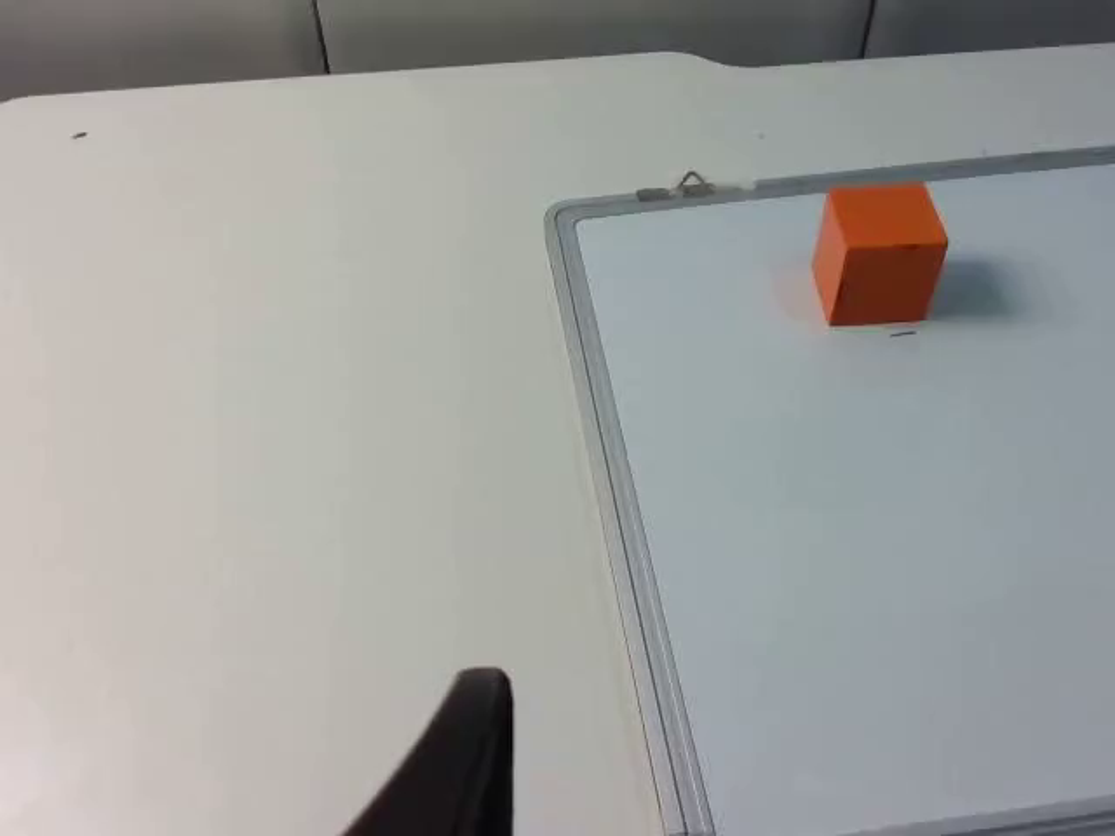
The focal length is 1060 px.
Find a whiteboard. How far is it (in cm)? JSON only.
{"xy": [877, 505], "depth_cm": 48.0}
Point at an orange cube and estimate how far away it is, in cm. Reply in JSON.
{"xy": [880, 242], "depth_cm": 51.2}
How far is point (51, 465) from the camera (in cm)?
51.0
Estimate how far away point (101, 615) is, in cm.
45.5
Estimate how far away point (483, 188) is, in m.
0.651
